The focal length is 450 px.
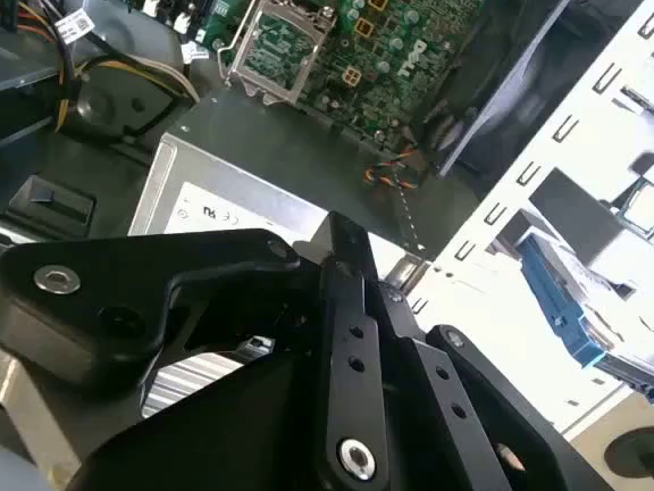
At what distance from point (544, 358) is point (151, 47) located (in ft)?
1.56

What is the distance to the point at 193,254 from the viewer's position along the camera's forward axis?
95 mm

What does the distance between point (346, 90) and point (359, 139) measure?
0.04m

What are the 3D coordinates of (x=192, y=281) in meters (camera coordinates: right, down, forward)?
(-0.027, 0.007, 0.089)

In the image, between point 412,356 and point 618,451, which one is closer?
point 412,356

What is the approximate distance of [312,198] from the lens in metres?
0.22

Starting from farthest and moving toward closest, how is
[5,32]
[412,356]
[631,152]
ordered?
[631,152]
[5,32]
[412,356]

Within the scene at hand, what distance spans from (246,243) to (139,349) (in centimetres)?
4.5

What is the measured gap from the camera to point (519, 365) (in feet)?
1.60

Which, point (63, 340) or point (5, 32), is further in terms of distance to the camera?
point (5, 32)

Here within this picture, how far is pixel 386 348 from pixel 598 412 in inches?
21.46

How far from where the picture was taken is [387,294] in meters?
0.12

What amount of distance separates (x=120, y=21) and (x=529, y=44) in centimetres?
27.4

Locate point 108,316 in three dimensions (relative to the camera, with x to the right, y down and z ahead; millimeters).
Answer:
(-34, 11, 70)

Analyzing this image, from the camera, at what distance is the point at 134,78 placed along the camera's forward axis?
1.092 ft

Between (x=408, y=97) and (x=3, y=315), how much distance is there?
0.31 metres

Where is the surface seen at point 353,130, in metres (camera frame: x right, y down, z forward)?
(0.020, -0.088, 0.343)

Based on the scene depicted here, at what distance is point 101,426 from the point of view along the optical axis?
0.210ft

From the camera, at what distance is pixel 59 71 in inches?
11.22

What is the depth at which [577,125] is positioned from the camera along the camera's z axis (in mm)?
181

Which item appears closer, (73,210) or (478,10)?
(73,210)

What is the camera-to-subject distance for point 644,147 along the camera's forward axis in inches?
13.92

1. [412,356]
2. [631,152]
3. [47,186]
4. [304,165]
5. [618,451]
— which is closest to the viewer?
[412,356]
